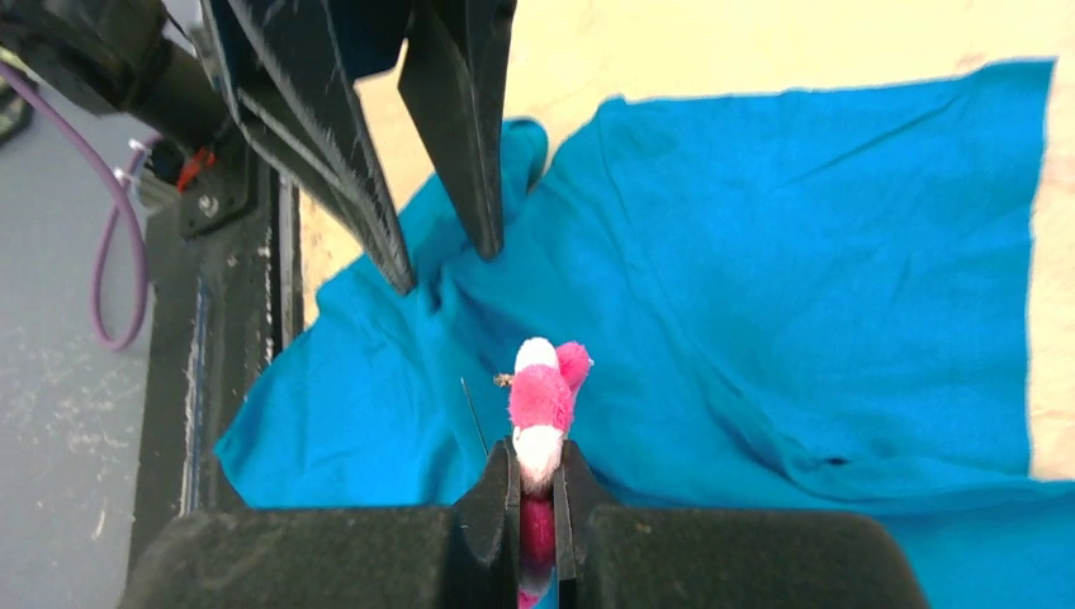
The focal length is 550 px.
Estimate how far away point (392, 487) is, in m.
0.274
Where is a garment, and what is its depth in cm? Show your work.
Pixel: (771, 241)
Opposite edges: (262, 376), (1026, 335)
Span in pixels = sqrt((1026 - 262)**2 + (376 - 335)**2) = 765 px
Real span ~ 36.3 cm
Depth = focal length * real span / span in pixels = 550 * 36.3 / 765 = 26.1 cm
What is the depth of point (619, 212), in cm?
27.0
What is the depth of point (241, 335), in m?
0.361
